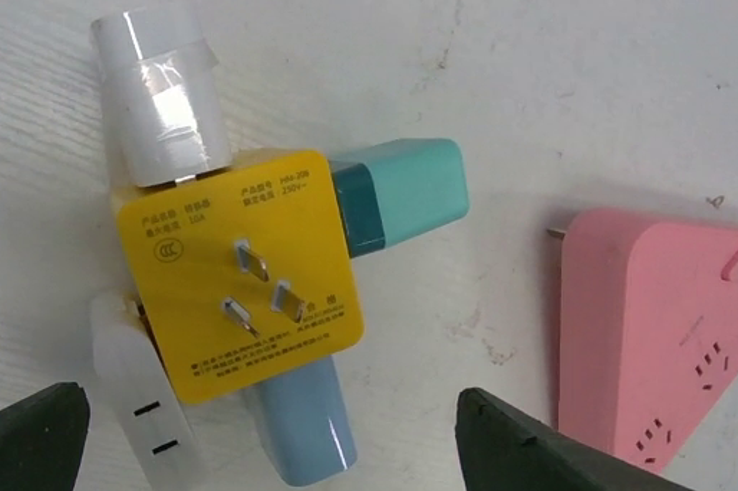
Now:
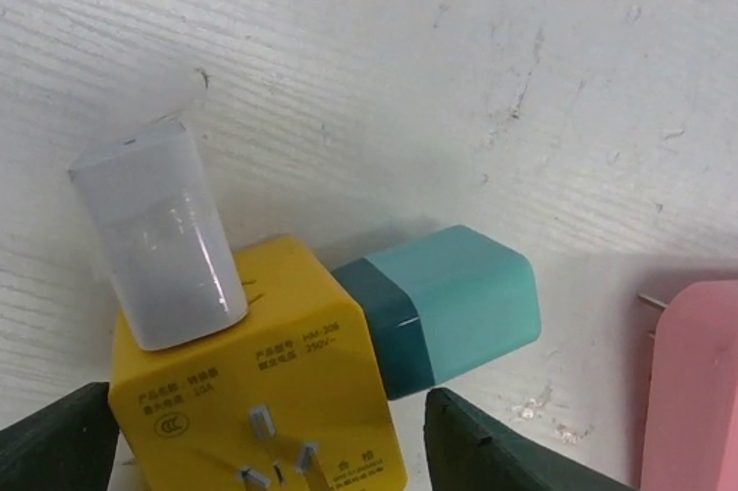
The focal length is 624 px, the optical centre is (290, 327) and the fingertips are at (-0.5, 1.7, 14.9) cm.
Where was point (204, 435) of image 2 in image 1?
[195, 263]
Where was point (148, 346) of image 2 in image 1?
[148, 182]
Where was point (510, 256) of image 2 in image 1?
[444, 141]
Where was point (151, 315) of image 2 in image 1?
[153, 153]
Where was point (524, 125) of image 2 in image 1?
[449, 75]
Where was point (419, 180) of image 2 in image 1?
[365, 114]
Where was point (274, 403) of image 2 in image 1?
[255, 239]
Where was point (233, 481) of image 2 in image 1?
[218, 311]
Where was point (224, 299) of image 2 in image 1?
[214, 148]
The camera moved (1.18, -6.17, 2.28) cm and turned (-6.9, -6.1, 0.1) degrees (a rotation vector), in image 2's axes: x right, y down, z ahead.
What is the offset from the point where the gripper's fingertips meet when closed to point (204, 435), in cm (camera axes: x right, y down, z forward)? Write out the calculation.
Match in image 1: (195, 263)
Lens distortion: small
Corrected for the turn = (195, 263) rotated by (6.9, 6.1, -0.1) degrees = (261, 187)
Parallax in y = 187 - 435 = -248 px
Pixels from centre = 187 - 327 = -140 px
Depth = (focal length * move down - pixels from centre * move ahead) / parallax = (624 * (-6.17) - (-140) * 2.28) / (-248) = (-3850.08 - (-319.2)) / (-248) = -3530.88 / (-248) = 14.2 cm
Right of the camera = (x - centre x) * depth / focal length = (204 - 290) * 14.2 / 624 = -2.0 cm
Down from the camera = (y - centre y) * depth / focal length = (435 - 327) * 14.2 / 624 = 2.5 cm
From the fingertips = (right, down, depth) - fingertips = (-2.0, 2.5, 14.2) - (-0.5, 1.7, 14.9) = (-1.5, 0.8, -0.7) cm
If I closed now, would that point be between the fingertips? yes
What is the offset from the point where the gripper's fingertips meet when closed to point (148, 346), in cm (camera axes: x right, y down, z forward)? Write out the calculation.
Match in image 1: (148, 182)
Lens distortion: small
Corrected for the turn = (148, 182) rotated by (6.9, 6.1, -0.1) degrees = (212, 104)
Parallax in y = 104 - 346 = -242 px
Pixels from centre = 104 - 327 = -223 px
Depth = (focal length * move down - pixels from centre * move ahead) / parallax = (624 * (-6.17) - (-223) * 2.28) / (-242) = (-3850.08 - (-508.44)) / (-242) = -3341.64 / (-242) = 13.8 cm
Right of the camera = (x - centre x) * depth / focal length = (148 - 290) * 13.8 / 624 = -3.1 cm
Down from the camera = (y - centre y) * depth / focal length = (346 - 327) * 13.8 / 624 = 0.4 cm
From the fingertips = (right, down, depth) - fingertips = (-3.1, 0.4, 13.8) - (-0.5, 1.7, 14.9) = (-2.6, -1.3, -1.1) cm
If I closed now, would that point be between the fingertips? maybe
